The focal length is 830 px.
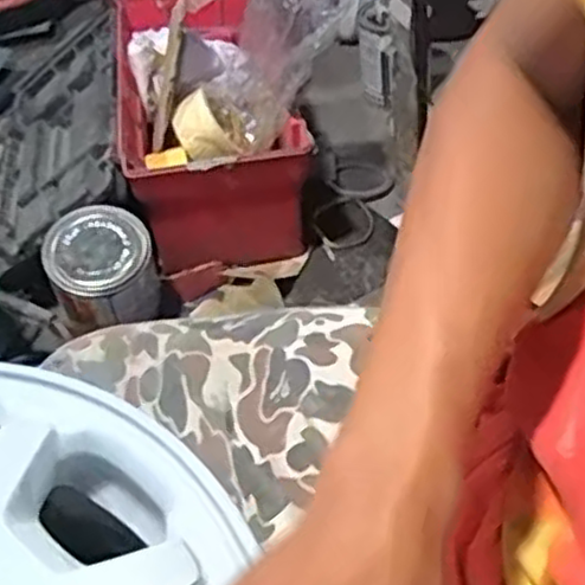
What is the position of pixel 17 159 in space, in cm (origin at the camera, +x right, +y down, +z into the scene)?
(-36.6, -17.8, 113.7)

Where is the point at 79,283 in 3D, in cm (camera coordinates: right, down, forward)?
(-20.8, -0.8, 83.4)

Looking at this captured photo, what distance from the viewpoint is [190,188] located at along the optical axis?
91.8 cm

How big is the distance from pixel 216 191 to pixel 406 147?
0.261 m

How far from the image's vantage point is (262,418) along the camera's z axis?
501 millimetres

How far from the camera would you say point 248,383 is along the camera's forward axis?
0.514 metres

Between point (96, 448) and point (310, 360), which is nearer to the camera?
point (96, 448)

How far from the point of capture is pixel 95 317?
94.4 cm

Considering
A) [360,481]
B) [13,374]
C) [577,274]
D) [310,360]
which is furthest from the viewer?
[310,360]

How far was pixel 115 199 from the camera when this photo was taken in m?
0.890

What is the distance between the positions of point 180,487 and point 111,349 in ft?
0.638

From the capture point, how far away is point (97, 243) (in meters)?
0.862

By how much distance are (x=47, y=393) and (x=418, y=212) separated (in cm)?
21.3

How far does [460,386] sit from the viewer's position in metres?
0.332

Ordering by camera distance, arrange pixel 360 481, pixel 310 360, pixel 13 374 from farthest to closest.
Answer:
pixel 310 360, pixel 13 374, pixel 360 481

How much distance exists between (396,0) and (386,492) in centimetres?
72.1

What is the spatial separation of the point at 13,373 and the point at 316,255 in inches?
23.14

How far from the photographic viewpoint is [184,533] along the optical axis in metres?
0.374

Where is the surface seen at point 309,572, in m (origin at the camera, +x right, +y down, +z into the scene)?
(0.006, 0.097, 0.288)

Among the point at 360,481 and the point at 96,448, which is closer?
the point at 360,481

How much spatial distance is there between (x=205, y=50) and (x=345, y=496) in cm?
87.2

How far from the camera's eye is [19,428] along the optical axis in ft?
1.415
